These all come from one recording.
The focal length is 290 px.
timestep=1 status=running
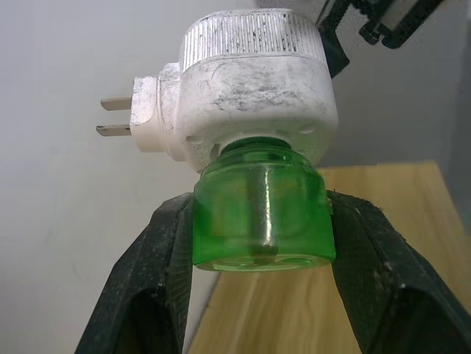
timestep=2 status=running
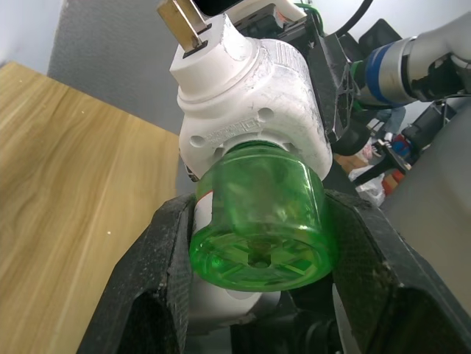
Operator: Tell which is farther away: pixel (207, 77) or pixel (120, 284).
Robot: pixel (207, 77)
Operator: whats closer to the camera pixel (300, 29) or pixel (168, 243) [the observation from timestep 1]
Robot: pixel (168, 243)
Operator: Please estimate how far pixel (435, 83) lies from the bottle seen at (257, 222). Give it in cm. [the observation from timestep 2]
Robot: 29 cm
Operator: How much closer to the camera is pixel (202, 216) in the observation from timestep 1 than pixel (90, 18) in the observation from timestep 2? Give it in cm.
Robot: 51 cm
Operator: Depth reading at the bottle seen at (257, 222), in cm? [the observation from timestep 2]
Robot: 8 cm
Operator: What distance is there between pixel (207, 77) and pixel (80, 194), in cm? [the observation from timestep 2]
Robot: 36 cm
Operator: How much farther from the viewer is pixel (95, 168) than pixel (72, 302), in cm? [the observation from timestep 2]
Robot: 13 cm
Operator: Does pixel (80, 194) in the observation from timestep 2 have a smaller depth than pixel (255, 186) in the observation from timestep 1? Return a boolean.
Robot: false
